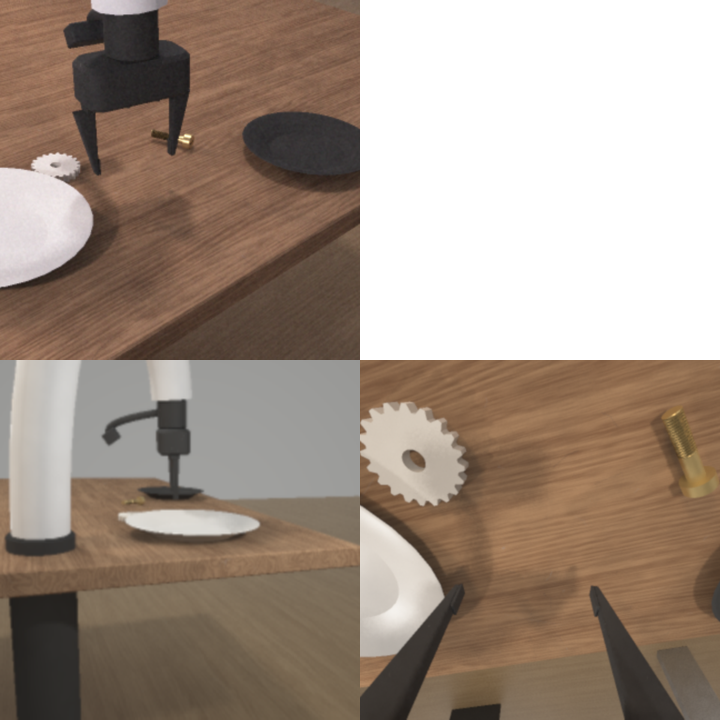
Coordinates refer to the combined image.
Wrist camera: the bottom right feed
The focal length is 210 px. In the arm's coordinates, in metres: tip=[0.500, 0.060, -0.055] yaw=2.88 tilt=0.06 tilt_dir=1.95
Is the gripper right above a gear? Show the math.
Gear: pixel (421, 437)
Spot straight below the gripper: (528, 554)
Offset right in the picture ~ -0.054 m
Offset up in the picture ~ 0.091 m
Picture right, in the arm's axes = (cos(yaw), sin(yaw)) = (cos(2.88), sin(2.88)) = (-0.966, 0.259)
Picture up, in the arm's axes = (-sin(yaw), cos(yaw)) = (-0.259, -0.966)
Move = offset right * picture right + offset up * picture up = -0.054 * (-0.966, 0.259) + 0.091 * (-0.259, -0.966) = (0.029, -0.102) m
Target = tip + move = (0.500, 0.060) + (0.029, -0.102) = (0.529, -0.042) m
Distance to move = sqrt(0.029**2 + (-0.102)**2) = 0.106 m
Lined up (within 0.02 m)? 0.106 >= 0.02, so no
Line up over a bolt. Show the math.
Bolt: pixel (688, 456)
Spot straight below the gripper: (528, 554)
Offset right in the picture ~ 0.093 m
Offset up in the picture ~ 0.082 m
Picture right, in the arm's axes = (cos(yaw), sin(yaw)) = (cos(2.88), sin(2.88)) = (-0.966, 0.259)
Picture up, in the arm's axes = (-sin(yaw), cos(yaw)) = (-0.259, -0.966)
Move = offset right * picture right + offset up * picture up = 0.093 * (-0.966, 0.259) + 0.082 * (-0.259, -0.966) = (-0.111, -0.055) m
Target = tip + move = (0.500, 0.060) + (-0.111, -0.055) = (0.389, 0.005) m
Distance to move = sqrt((-0.111)**2 + (-0.055)**2) = 0.124 m
Lined up to begin with (within 0.02 m)? 0.124 >= 0.02, so no
